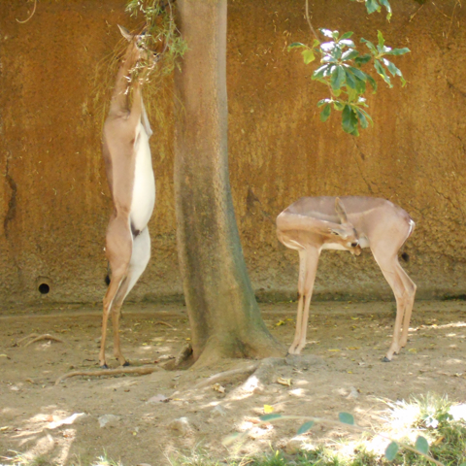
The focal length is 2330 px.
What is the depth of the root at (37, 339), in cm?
1400.0
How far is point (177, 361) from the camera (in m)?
12.635
